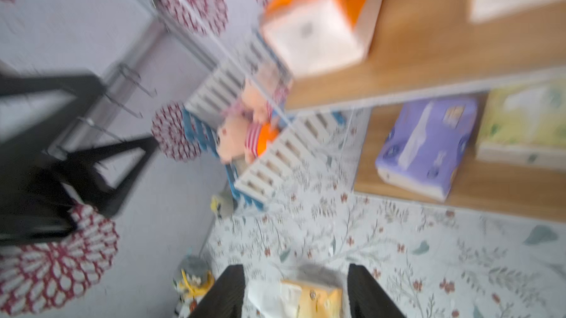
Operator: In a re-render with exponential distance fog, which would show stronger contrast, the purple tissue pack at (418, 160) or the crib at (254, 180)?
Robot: The purple tissue pack.
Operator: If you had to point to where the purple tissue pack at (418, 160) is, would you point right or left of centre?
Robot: Right.
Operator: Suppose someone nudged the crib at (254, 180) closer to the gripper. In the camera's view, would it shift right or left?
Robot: Right.
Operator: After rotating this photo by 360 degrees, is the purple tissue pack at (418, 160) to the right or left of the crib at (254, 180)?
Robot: Right.
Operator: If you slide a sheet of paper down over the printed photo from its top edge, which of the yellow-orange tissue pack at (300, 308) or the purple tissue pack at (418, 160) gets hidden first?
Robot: The purple tissue pack.
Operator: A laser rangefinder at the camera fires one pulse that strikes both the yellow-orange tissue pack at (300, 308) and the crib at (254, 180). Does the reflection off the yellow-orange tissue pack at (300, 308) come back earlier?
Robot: Yes.
